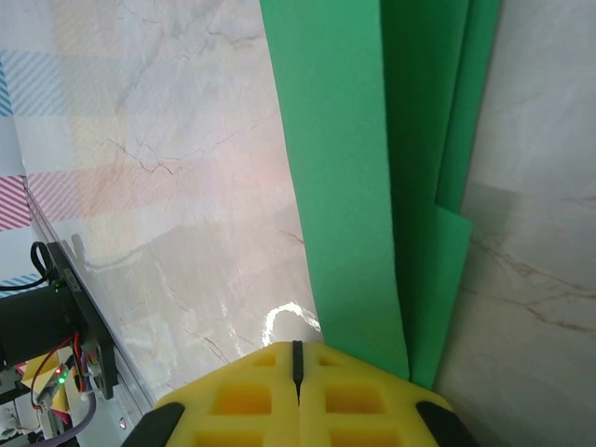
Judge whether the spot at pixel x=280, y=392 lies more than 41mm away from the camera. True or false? True
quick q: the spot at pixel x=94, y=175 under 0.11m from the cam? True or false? False
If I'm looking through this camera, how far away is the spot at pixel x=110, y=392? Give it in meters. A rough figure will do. Around 0.31m
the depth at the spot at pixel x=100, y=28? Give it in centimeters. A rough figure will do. Around 16cm
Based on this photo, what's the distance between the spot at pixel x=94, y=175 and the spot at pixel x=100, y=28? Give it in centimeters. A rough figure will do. Around 9cm
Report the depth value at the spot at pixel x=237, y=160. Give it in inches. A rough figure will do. Around 4in
